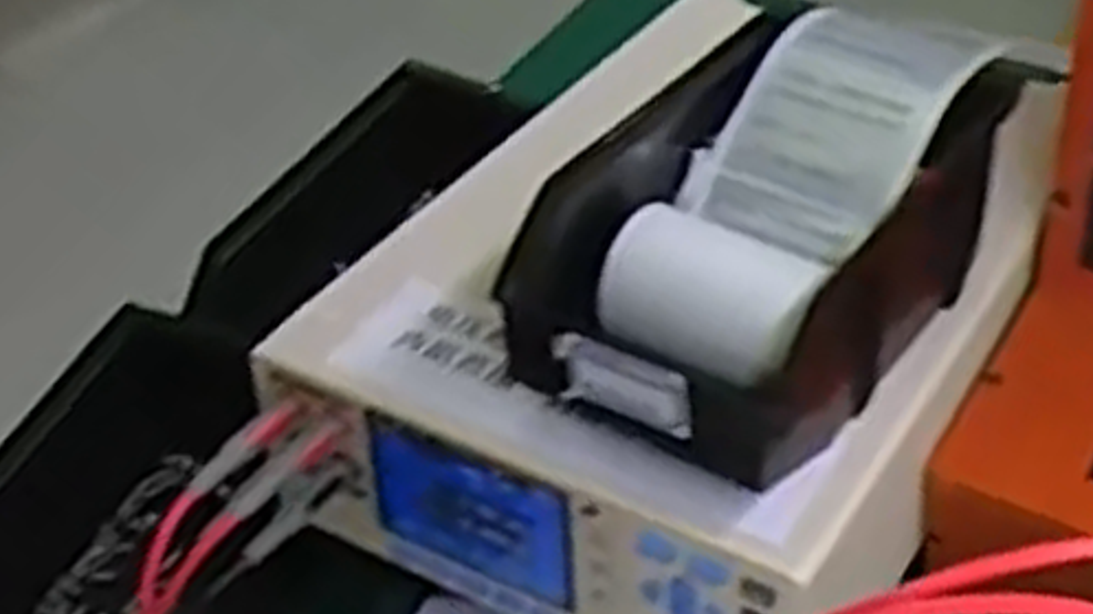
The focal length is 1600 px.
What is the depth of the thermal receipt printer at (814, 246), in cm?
55.0
